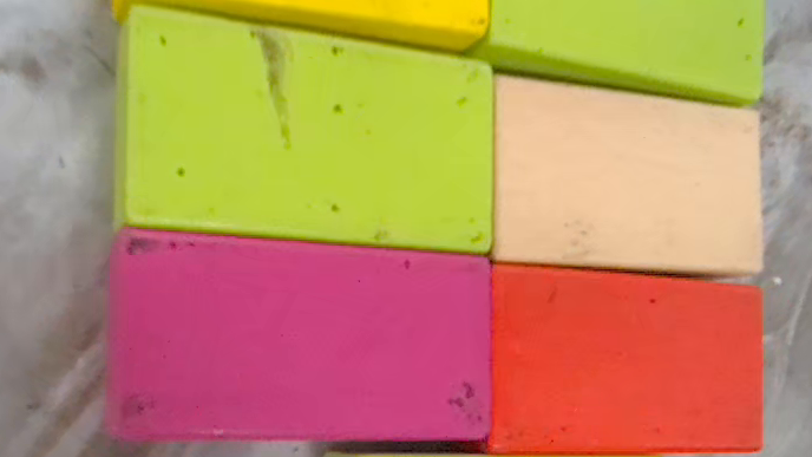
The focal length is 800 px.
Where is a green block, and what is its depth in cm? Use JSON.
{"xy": [310, 136], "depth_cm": 12.0}
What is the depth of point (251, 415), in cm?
11.6
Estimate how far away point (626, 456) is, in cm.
14.1
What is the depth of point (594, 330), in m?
0.14
